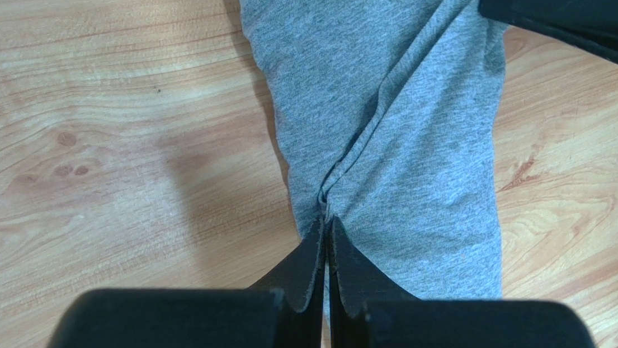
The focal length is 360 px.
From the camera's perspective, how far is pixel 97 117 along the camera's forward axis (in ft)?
0.42

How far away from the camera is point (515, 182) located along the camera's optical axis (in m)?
0.17

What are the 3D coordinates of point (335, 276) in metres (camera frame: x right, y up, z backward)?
(0.007, -0.025, -0.089)

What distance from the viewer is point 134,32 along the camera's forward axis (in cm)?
12.8

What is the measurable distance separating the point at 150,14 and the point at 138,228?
0.08m

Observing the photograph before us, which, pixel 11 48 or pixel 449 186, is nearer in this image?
pixel 11 48

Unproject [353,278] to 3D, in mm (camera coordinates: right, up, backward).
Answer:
(11, -25, -85)

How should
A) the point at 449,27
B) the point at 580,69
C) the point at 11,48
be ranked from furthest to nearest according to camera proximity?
the point at 580,69 → the point at 449,27 → the point at 11,48

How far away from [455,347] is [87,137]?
136 millimetres

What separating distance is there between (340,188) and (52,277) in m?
0.11

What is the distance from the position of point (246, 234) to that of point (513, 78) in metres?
0.14

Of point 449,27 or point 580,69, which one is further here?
point 580,69

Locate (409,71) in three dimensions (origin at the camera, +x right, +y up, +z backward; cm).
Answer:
(4.1, 4.1, -14.4)

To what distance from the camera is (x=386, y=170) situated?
0.15 m

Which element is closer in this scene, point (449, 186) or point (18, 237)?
point (18, 237)

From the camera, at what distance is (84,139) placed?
0.423 ft

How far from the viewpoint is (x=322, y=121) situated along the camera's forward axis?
140 mm

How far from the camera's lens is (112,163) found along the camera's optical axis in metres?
0.13

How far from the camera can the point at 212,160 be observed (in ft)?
0.46

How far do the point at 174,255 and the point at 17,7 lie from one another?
0.313 feet

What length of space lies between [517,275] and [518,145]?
6.9 cm

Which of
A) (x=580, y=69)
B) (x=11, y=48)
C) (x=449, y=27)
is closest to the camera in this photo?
(x=11, y=48)

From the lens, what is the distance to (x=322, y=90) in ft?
0.45
